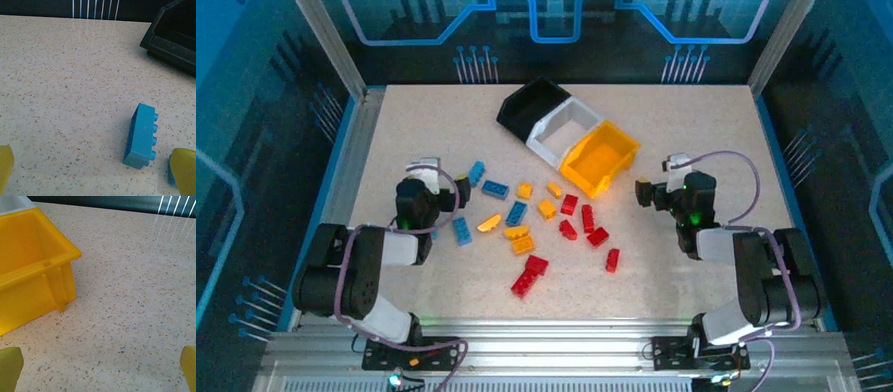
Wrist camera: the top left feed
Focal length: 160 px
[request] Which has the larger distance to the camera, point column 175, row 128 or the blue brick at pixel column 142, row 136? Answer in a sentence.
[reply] That would be point column 175, row 128.
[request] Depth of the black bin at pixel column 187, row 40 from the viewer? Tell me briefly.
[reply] Somewhere near 35.2 cm.
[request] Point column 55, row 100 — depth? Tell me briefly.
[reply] Roughly 21.6 cm.
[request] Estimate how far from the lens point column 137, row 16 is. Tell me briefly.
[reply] Approximately 42.0 cm.
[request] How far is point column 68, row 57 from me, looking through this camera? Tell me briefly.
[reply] 28.5 cm from the camera.
